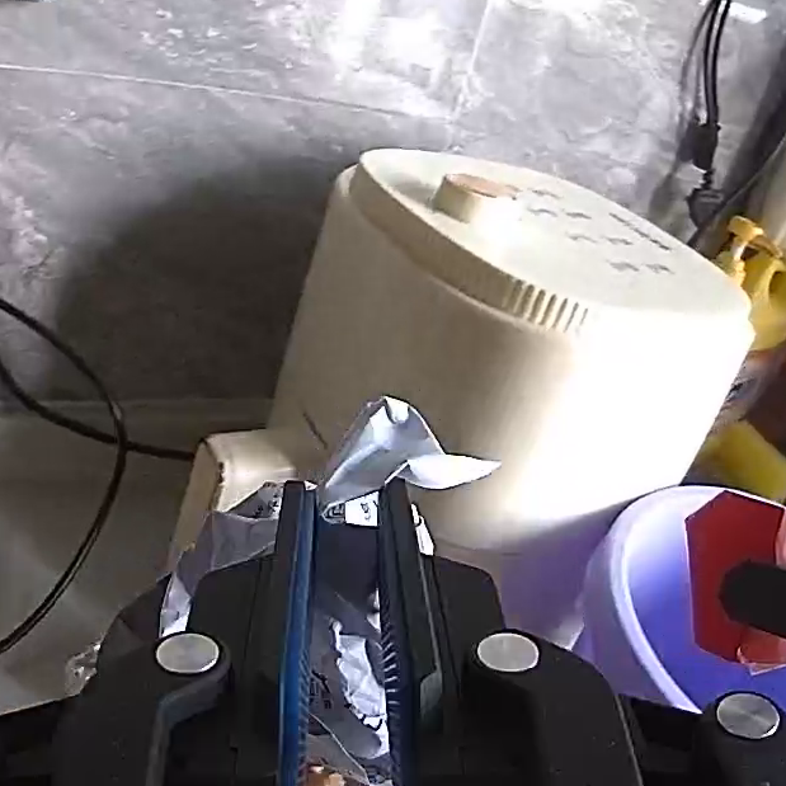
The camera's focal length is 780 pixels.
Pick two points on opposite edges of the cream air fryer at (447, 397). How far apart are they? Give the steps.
Actual span ≈ 19.0 cm
Endpoints: (294, 320), (640, 495)
Span in pixels = sqrt((640 - 294)^2 + (495 - 320)^2) = 388 px
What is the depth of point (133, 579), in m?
0.426
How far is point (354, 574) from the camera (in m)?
0.116
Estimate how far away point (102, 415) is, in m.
0.484
